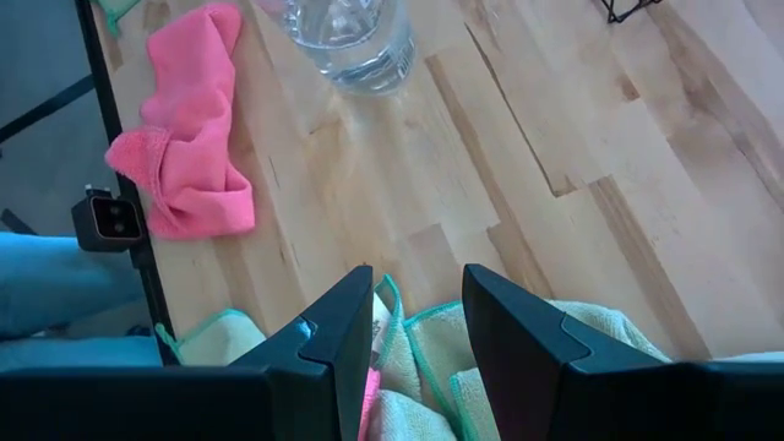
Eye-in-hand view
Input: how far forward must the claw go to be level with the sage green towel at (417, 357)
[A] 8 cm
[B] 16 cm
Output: [B] 16 cm
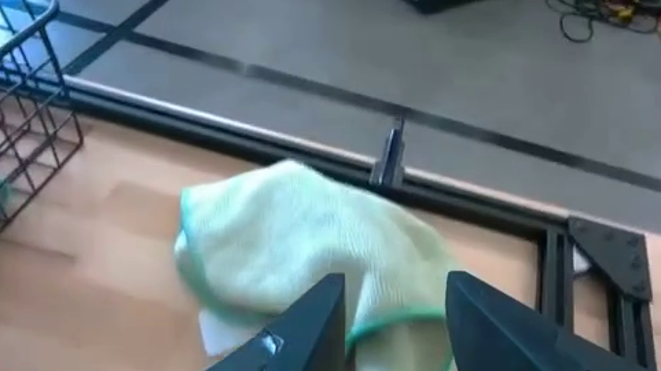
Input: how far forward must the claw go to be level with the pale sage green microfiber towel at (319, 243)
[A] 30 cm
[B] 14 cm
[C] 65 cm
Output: [B] 14 cm
